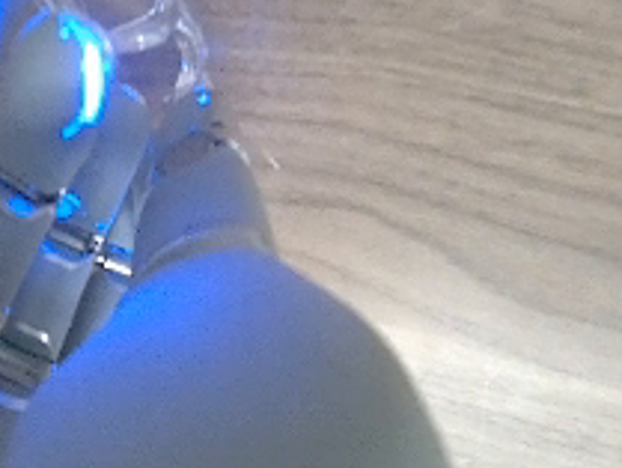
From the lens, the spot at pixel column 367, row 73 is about 7 in away.
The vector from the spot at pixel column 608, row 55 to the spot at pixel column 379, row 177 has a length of 2 in.
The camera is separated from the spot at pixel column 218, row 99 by 7 in.
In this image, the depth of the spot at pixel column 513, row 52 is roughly 6 in.
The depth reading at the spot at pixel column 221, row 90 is 7 in.
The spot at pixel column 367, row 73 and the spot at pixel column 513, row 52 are 1 in apart.
